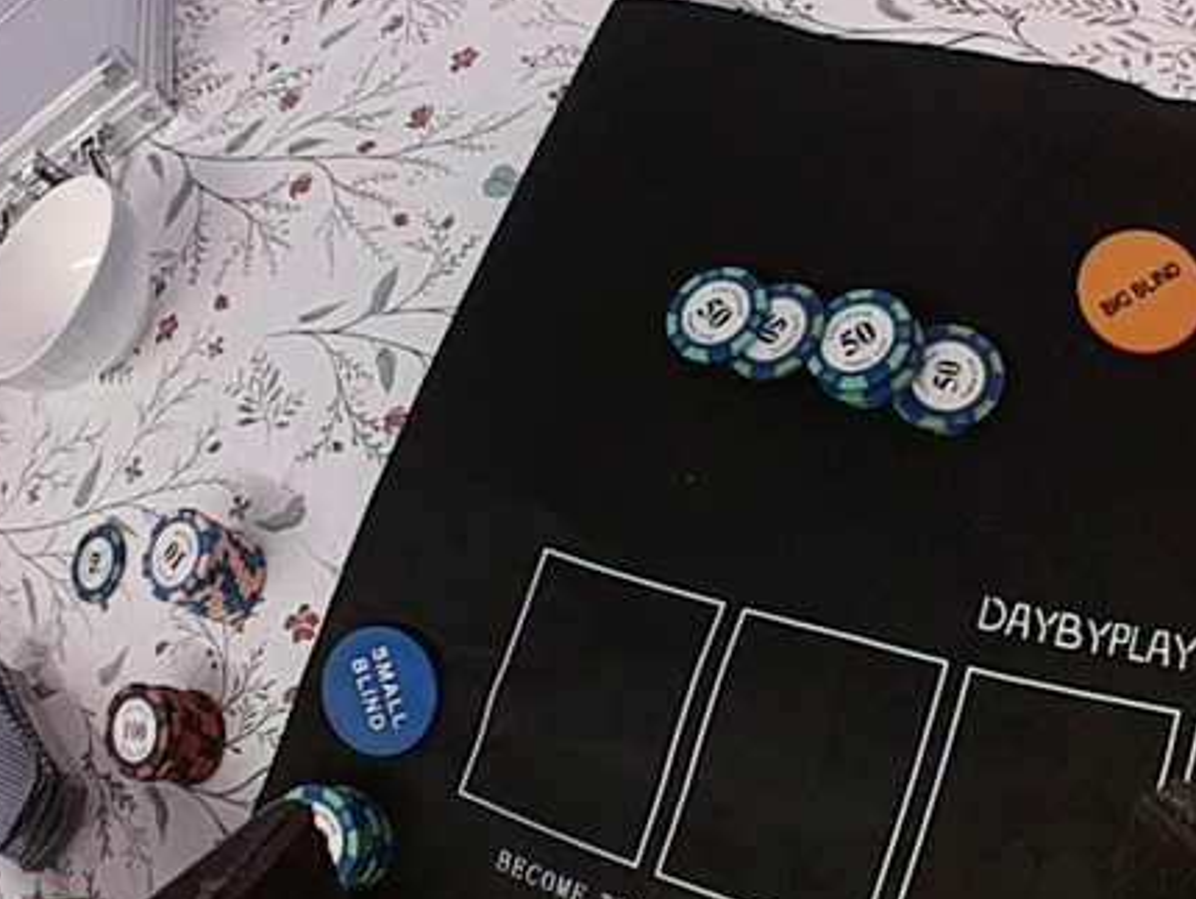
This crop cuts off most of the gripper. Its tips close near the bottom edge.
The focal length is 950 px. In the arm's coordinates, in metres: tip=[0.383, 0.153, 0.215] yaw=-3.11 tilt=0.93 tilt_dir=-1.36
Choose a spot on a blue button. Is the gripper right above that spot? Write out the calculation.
Blue button: at (382, 691)
Going straight down, the gripper lands at: (881, 826)
Gap right in the image ≈ -0.177 m
Gap up in the image ≈ 0.048 m
Image right, in the arm's axes = (cos(yaw), sin(yaw)) = (cos(-3.11), sin(-3.11)) = (-1.000, -0.032)
Image up, in the arm's axes = (-sin(yaw), cos(yaw)) = (0.032, -1.000)
Move = gap right × image right + gap up × image up = -0.177 × (-1.000, -0.032) + 0.048 × (0.032, -1.000) = (0.179, -0.042) m
Target = tip + move = (0.383, 0.153) + (0.179, -0.042) = (0.562, 0.111) m
Length of the move = √(0.179² + (-0.042)²) = 0.184 m
Lined up (within 0.02 m)? 0.184 ≥ 0.02, so no
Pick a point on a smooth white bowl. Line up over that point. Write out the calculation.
Smooth white bowl: at (90, 293)
Going straight down, the gripper lands at: (881, 826)
Gap right in the image ≈ -0.337 m
Gap up in the image ≈ 0.217 m
Image right, in the arm's axes = (cos(yaw), sin(yaw)) = (cos(-3.11), sin(-3.11)) = (-1.000, -0.032)
Image up, in the arm's axes = (-sin(yaw), cos(yaw)) = (0.032, -1.000)
Move = gap right × image right + gap up × image up = -0.337 × (-1.000, -0.032) + 0.217 × (0.032, -1.000) = (0.344, -0.206) m
Target = tip + move = (0.383, 0.153) + (0.344, -0.206) = (0.727, -0.053) m
Length of the move = √(0.344² + (-0.206)²) = 0.401 m
Lined up to begin with (within 0.02 m)? 0.401 ≥ 0.02, so no
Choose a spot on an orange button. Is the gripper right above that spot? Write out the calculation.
Orange button: at (1141, 288)
Going straight down, the gripper lands at: (881, 826)
Gap right in the image ≈ 0.111 m
Gap up in the image ≈ 0.173 m
Image right, in the arm's axes = (cos(yaw), sin(yaw)) = (cos(-3.11), sin(-3.11)) = (-1.000, -0.032)
Image up, in the arm's axes = (-sin(yaw), cos(yaw)) = (0.032, -1.000)
Move = gap right × image right + gap up × image up = 0.111 × (-1.000, -0.032) + 0.173 × (0.032, -1.000) = (-0.105, -0.177) m
Target = tip + move = (0.383, 0.153) + (-0.105, -0.177) = (0.278, -0.024) m
Length of the move = √((-0.105)² + (-0.177)²) = 0.206 m
Lined up (within 0.02 m)? 0.206 ≥ 0.02, so no
